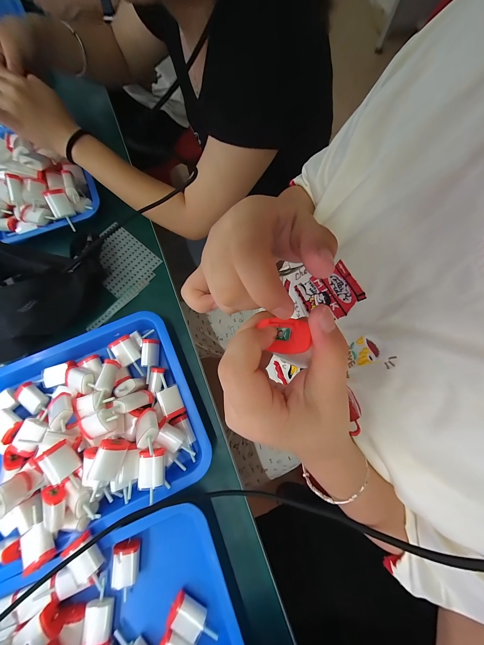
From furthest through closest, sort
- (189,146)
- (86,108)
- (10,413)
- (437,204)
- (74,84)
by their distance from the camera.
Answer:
(189,146) > (86,108) > (74,84) > (10,413) > (437,204)

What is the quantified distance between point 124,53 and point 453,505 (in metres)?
0.851

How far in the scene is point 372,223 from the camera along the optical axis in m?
0.173

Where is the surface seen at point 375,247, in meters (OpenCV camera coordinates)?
(0.102, -0.057, 0.171)

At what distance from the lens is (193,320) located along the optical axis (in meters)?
0.570

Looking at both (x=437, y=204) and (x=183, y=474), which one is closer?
(x=437, y=204)

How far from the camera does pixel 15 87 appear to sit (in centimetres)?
29.9

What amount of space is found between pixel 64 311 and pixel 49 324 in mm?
28

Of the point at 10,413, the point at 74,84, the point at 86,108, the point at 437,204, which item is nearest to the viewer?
the point at 437,204

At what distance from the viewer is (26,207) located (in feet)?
1.297

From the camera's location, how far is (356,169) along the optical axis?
0.193 meters

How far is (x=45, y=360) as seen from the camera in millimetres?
349

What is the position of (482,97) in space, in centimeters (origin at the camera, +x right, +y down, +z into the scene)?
(14.1, -13.2, 13.1)

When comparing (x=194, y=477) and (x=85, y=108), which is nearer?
(x=194, y=477)

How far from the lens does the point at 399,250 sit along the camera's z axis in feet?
0.523

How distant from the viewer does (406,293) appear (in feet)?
0.517

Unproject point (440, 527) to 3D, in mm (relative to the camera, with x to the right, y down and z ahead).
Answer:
(129, 134, 145)

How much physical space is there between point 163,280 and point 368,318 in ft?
1.150

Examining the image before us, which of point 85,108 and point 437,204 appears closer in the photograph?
point 437,204

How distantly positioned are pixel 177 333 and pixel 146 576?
339 mm

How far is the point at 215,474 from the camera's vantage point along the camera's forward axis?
339 mm

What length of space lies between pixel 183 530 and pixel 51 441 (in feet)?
0.704

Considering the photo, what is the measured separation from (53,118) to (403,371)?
53.9 cm
